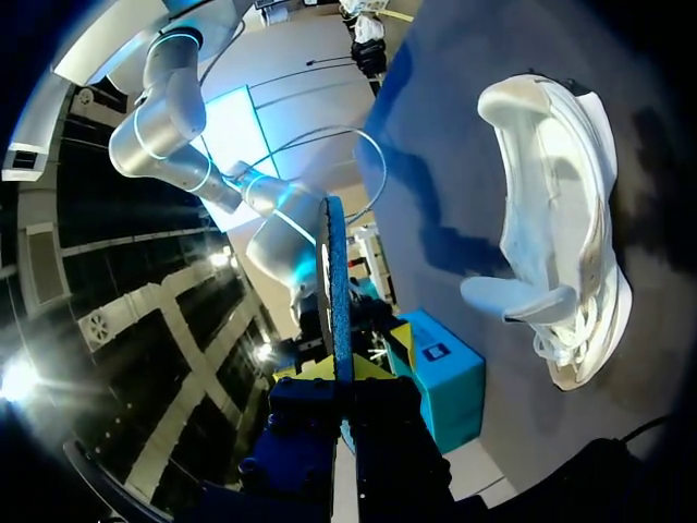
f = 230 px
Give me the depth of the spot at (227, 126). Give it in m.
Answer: 1.177
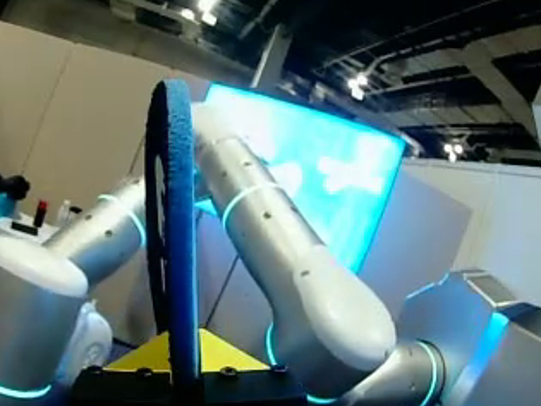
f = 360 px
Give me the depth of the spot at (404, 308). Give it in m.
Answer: 0.607
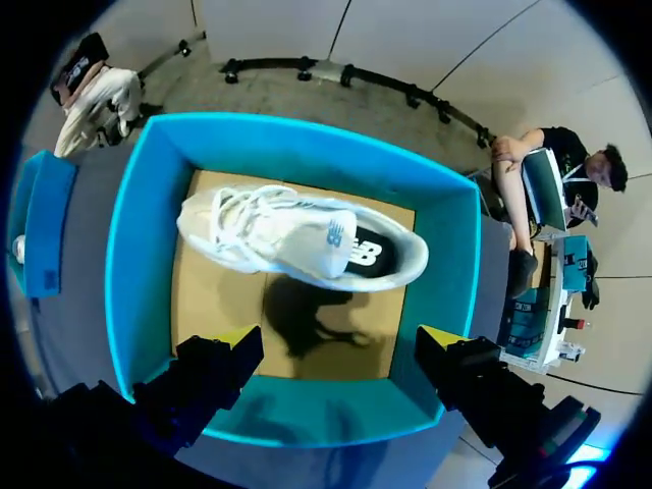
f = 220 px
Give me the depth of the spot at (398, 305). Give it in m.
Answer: 0.321
